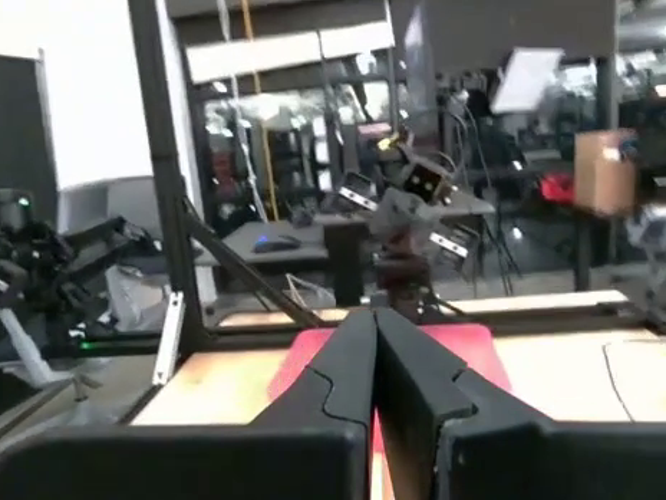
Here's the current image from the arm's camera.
1. How far is the point at x=205, y=125 to the point at x=3, y=255?
(A) 1372.4 cm (B) 534.6 cm (C) 333.7 cm (D) 856.6 cm
C
2. i need the depth for the point at x=472, y=211
(A) 115.6 cm (B) 267.9 cm (C) 176.0 cm
A
3. Which is further off, the point at x=205, y=125 or the point at x=3, y=255?
(A) the point at x=3, y=255 (B) the point at x=205, y=125
B
4. does the point at x=432, y=388 exceed 9.1 cm in distance from the camera
(A) No (B) Yes
A
